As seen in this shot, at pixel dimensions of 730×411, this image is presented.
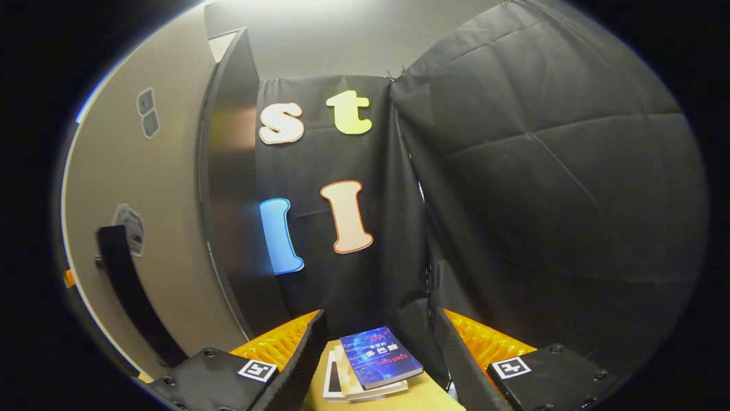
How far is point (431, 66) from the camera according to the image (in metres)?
0.675

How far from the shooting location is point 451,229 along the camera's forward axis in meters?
0.746

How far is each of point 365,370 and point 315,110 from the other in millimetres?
1091

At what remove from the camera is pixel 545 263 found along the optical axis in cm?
37.8

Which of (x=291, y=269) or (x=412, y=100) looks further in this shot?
(x=412, y=100)

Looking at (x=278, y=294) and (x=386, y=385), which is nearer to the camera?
(x=386, y=385)

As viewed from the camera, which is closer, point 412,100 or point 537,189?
point 537,189

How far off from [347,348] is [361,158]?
0.819 metres

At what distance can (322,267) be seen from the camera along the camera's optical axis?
0.817 m

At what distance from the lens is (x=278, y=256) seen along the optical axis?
2.350ft

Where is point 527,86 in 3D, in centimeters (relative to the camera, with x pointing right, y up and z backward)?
(36.9, 33.0, -33.6)

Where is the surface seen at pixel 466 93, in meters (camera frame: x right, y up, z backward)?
(0.297, 0.393, -0.537)

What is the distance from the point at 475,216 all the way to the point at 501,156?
9.44 inches

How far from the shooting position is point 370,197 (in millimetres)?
929

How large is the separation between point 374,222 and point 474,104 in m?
0.643

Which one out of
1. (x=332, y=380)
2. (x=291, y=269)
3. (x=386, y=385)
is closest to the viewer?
(x=386, y=385)

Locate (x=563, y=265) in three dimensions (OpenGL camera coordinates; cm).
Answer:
(44.5, -14.5, -32.6)

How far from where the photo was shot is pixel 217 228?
266 mm

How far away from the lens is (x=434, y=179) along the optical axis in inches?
31.43

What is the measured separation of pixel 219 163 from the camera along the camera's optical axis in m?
0.297

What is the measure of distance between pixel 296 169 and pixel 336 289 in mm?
565

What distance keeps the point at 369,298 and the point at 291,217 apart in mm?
519

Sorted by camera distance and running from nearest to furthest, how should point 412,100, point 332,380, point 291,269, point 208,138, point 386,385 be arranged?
point 208,138 < point 386,385 < point 332,380 < point 291,269 < point 412,100
